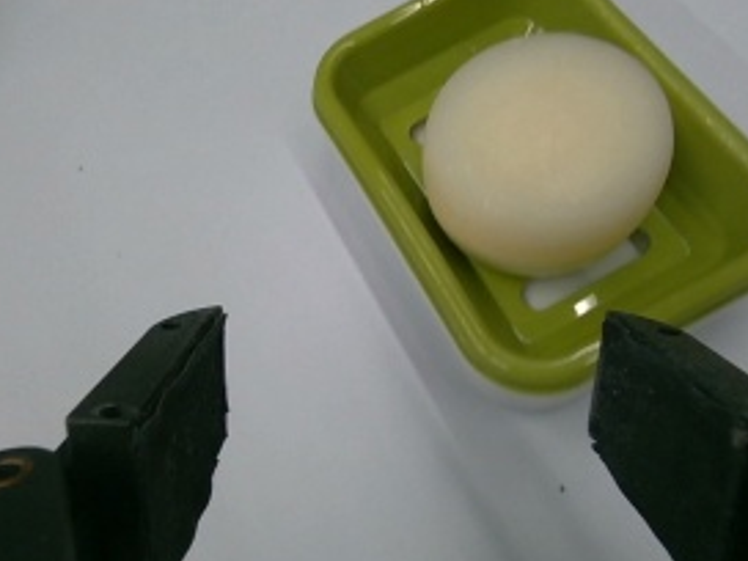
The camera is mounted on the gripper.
The actual distance between the green tray at (713, 240) and the cream ball at (548, 125) is close to 0.06 metres.
To grasp the cream ball, the gripper must open about 0.06 metres.
